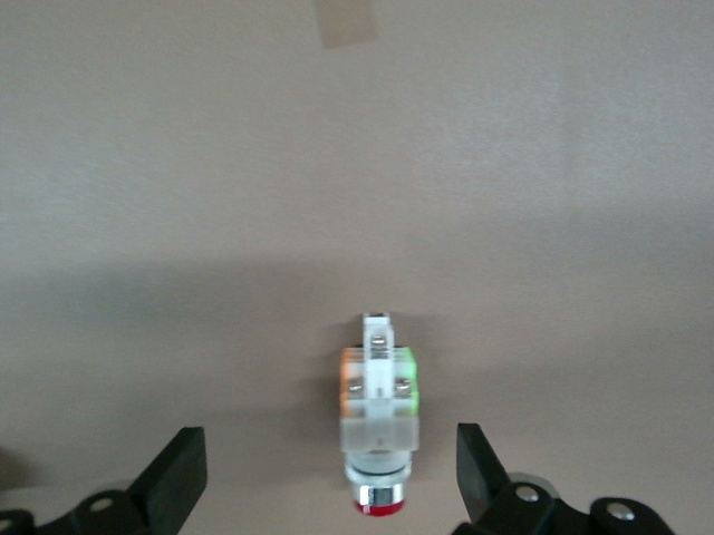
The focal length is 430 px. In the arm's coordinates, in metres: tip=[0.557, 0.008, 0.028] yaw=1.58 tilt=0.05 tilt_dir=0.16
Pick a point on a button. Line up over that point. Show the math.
Button: pixel (379, 433)
Where the gripper would land: (338, 392)
Error right in the picture ≈ 0.018 m
Error up in the picture ≈ -0.001 m
Picture right, in the arm's axes = (cos(yaw), sin(yaw)) = (cos(1.58), sin(1.58)) = (-0.009, 1.000)
Picture up, in the arm's axes = (-sin(yaw), cos(yaw)) = (-1.000, -0.009)
Move = error right × picture right + error up × picture up = 0.018 × (-0.009, 1.000) + (-0.001) × (-1.000, -0.009) = (0.001, 0.018) m
New position = tip + move = (0.557, 0.008) + (0.001, 0.018) = (0.558, 0.026) m
Length of the move = √(0.001² + 0.018²) = 0.018 m
Lined up before the move (within 0.02 m)? 0.018 < 0.02, so yes
